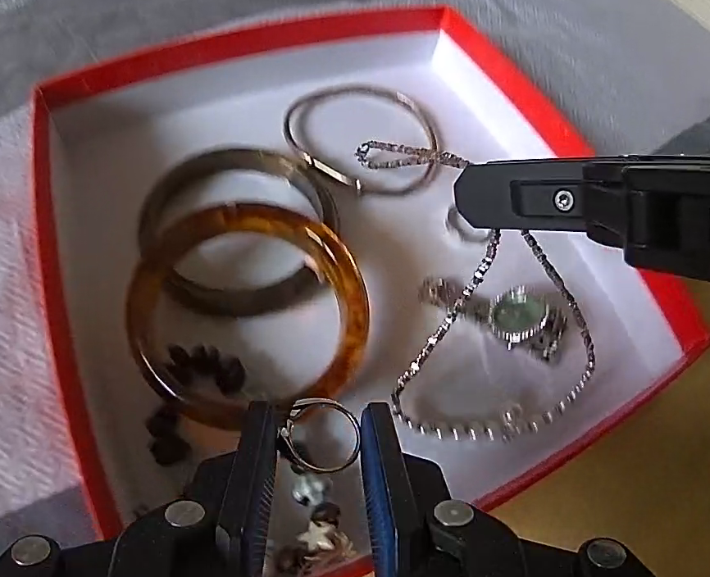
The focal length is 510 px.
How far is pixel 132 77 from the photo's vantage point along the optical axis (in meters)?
0.19

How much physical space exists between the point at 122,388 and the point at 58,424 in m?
0.03

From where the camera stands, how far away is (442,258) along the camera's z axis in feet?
0.64

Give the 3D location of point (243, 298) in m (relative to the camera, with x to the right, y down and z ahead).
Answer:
(-0.037, 0.003, 0.166)

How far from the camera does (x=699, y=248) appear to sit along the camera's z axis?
6.7 cm

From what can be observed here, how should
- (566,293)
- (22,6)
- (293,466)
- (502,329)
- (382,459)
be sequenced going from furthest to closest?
(22,6) > (566,293) > (502,329) > (293,466) > (382,459)

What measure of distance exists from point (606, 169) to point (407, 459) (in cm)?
7.6

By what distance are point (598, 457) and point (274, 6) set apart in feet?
0.96

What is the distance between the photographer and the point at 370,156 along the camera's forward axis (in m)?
0.22

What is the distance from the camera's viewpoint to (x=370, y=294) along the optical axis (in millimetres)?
183

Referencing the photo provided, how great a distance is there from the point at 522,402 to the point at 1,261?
203 millimetres

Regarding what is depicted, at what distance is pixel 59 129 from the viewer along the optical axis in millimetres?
183

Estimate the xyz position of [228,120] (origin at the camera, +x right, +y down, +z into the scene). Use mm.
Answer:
(-56, -76, 214)

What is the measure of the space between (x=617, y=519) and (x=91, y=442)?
0.17 metres

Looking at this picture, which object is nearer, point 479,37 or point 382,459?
point 382,459

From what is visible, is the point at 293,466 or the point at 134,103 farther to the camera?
the point at 134,103

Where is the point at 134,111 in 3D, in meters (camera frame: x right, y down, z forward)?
(-0.096, -0.079, 0.199)

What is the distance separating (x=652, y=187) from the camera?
0.248 feet

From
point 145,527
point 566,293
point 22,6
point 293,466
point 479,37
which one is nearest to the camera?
point 145,527

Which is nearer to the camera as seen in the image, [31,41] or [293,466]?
[293,466]

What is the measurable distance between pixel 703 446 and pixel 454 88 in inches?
8.30

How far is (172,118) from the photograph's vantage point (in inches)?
8.23

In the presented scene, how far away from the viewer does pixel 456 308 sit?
18.6 centimetres
